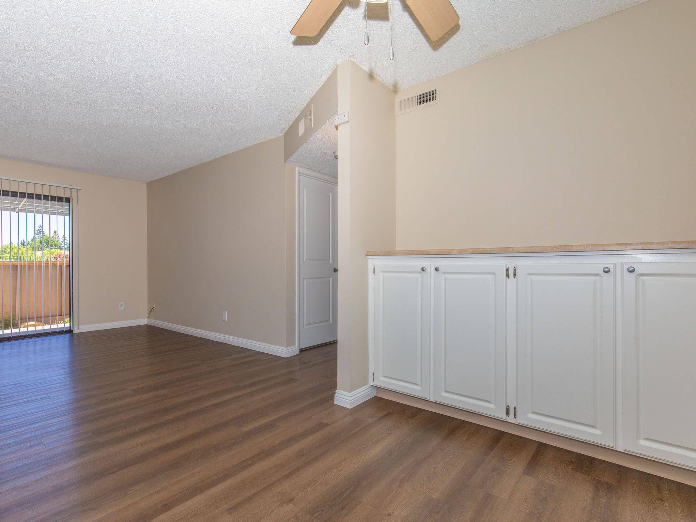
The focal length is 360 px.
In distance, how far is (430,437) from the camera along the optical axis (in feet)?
6.30

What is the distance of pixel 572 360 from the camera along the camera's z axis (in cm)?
166

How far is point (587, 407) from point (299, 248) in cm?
303

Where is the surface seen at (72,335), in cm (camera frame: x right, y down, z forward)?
(-381, 103, 517)

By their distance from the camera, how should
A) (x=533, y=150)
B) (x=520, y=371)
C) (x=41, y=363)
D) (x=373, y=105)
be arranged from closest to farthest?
(x=520, y=371) < (x=533, y=150) < (x=373, y=105) < (x=41, y=363)

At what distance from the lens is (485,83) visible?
2418 millimetres

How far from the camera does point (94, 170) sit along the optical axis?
5316 mm

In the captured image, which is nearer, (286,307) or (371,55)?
(371,55)

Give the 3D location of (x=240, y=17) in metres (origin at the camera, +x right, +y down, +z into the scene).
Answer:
(-0.62, -1.41, 2.12)

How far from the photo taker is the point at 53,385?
2950mm

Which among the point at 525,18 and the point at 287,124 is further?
the point at 287,124

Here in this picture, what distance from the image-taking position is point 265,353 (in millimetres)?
3993

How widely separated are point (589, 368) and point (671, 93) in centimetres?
149

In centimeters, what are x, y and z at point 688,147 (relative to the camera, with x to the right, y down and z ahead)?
(172, -57, 176)

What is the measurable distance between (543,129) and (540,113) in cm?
10

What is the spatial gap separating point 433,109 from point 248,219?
2.54 meters

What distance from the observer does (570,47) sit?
83.2 inches

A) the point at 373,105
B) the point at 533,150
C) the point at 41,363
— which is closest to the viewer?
the point at 533,150

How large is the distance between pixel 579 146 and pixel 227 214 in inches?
150

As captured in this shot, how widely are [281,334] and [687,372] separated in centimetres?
325

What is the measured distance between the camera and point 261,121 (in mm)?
3621

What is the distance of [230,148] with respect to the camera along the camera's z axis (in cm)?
444

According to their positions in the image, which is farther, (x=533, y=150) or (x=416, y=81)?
(x=416, y=81)
